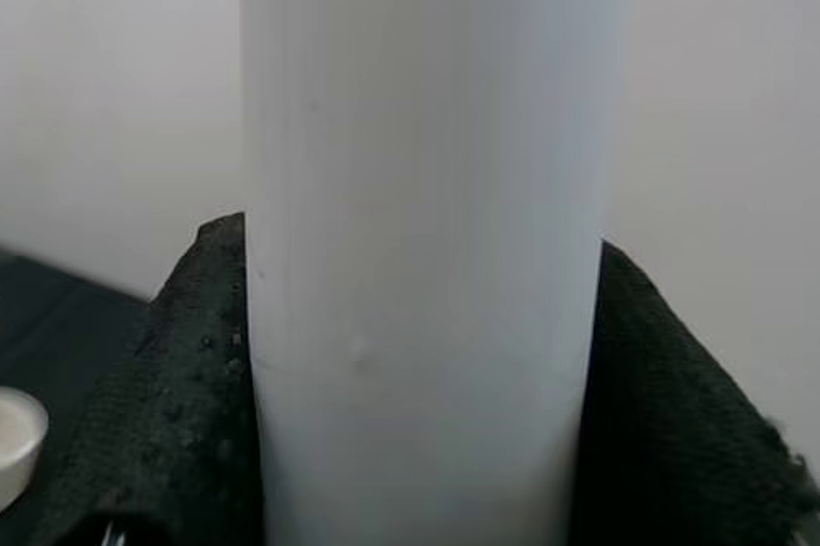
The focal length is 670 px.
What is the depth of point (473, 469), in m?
0.060
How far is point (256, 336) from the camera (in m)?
0.065
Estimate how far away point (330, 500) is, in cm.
6.2
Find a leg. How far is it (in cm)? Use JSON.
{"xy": [430, 195], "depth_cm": 5.5}
